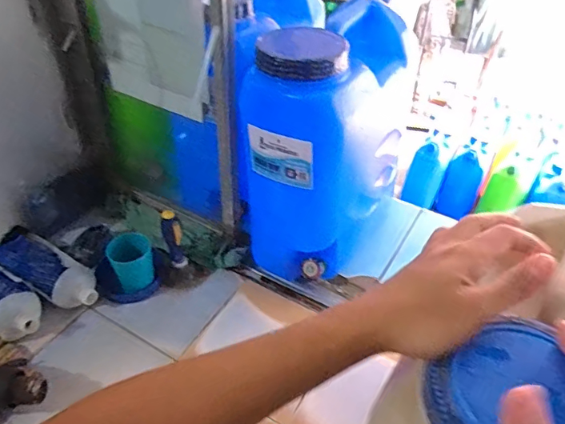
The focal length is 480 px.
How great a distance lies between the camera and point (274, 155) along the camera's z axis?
68.1 cm

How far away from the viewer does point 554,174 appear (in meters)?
2.365

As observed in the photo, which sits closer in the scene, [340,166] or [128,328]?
[340,166]

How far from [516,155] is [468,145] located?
0.815ft

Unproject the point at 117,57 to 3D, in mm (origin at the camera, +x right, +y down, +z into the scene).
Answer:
(-284, -266, 819)

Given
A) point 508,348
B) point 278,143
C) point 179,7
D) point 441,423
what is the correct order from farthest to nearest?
1. point 179,7
2. point 278,143
3. point 508,348
4. point 441,423

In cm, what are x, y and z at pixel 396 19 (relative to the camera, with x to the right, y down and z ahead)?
(17.8, -30.1, 74.7)

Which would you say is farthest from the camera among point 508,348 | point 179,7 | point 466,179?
point 466,179

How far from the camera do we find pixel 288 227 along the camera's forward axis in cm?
80.8

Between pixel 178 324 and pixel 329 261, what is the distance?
0.929 feet

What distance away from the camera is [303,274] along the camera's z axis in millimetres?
842

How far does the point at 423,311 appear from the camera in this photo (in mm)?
319

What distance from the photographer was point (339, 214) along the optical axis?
2.467ft

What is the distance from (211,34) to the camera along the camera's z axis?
0.653 m

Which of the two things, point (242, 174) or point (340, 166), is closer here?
point (340, 166)

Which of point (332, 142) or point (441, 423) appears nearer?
point (441, 423)

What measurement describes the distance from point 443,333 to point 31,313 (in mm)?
677

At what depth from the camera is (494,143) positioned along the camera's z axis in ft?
8.406

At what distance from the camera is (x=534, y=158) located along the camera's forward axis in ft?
8.040

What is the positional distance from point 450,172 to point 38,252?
211.0 centimetres

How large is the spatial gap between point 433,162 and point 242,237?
1836 millimetres

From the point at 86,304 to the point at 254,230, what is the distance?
1.017ft

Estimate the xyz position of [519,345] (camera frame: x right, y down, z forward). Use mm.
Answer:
(160, 90, 321)
